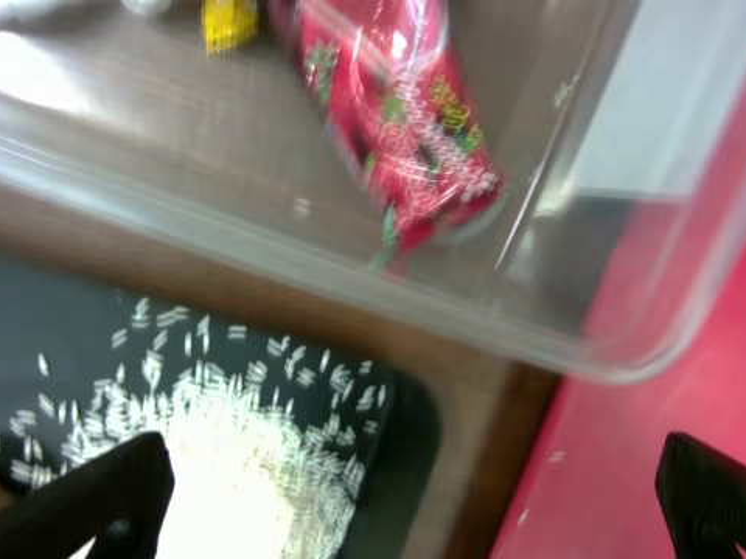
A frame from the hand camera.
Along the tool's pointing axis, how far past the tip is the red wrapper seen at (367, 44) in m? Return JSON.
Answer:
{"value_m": 0.103}
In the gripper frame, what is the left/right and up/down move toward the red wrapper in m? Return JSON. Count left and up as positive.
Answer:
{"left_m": 0.016, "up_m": 0.070}
